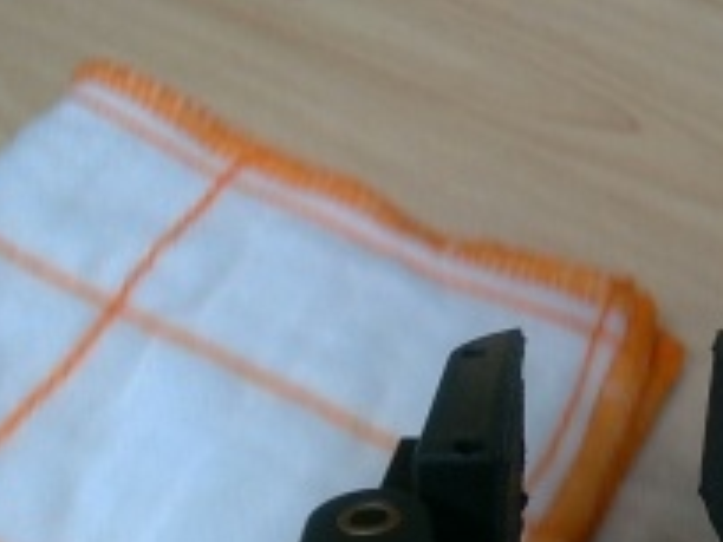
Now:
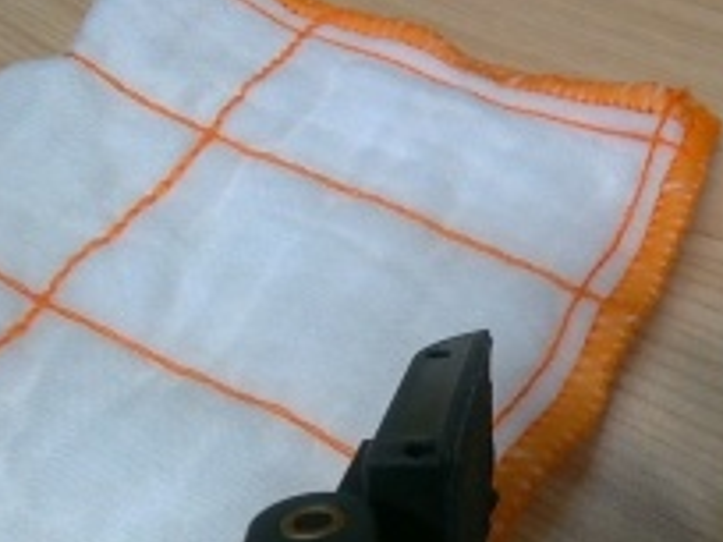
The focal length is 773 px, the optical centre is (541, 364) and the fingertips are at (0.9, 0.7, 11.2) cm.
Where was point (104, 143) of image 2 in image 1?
out of view
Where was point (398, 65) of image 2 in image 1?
[328, 223]
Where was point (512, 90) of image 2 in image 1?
[449, 258]
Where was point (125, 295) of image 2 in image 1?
[15, 510]
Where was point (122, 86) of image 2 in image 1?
[14, 255]
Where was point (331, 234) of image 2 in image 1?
[250, 440]
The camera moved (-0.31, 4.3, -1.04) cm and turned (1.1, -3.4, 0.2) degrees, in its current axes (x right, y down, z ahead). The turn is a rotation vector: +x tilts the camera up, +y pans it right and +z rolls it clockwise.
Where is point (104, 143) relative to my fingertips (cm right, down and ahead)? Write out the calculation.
Same point in image 1: out of view, so can't triangulate
Depth ≈ 17.2 cm
Right of the camera = (x − centre x) × depth / focal length = (104 − 541) × 17.2 / 773 = -9.7 cm
Down from the camera = (y − centre y) × depth / focal length = (143 − 364) × 17.2 / 773 = -4.9 cm
From the fingertips = (right, down, depth) − fingertips = (-9.7, -4.9, 17.2) − (0.9, 0.7, 11.2) = (-10.6, -5.6, 6.0) cm
Between the fingers? no
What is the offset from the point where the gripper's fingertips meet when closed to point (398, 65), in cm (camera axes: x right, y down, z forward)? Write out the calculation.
Same point in image 1: (328, 223)
Lens distortion: small
Corrected for the turn = (328, 223) rotated by (-1.1, 3.4, -0.2) degrees = (377, 241)
Shift in y = 241 − 65 = 176 px
Pixels from centre = 241 − 364 = -123 px
Depth = (focal length × move down − pixels from centre × move ahead) / shift = (773 × 4.3 − (-123) × (-1.04)) / 176 = (3323.9 − 127.92) / 176 = 3195.98 / 176 = 18.2 cm
Right of the camera = (x − centre x) × depth / focal length = (398 − 541) × 18.2 / 773 = -3.4 cm
Down from the camera = (y − centre y) × depth / focal length = (65 − 364) × 18.2 / 773 = -7.0 cm
From the fingertips = (right, down, depth) − fingertips = (-3.4, -7.0, 18.2) − (0.9, 0.7, 11.2) = (-4.3, -7.7, 7.0) cm
Between the fingers? no
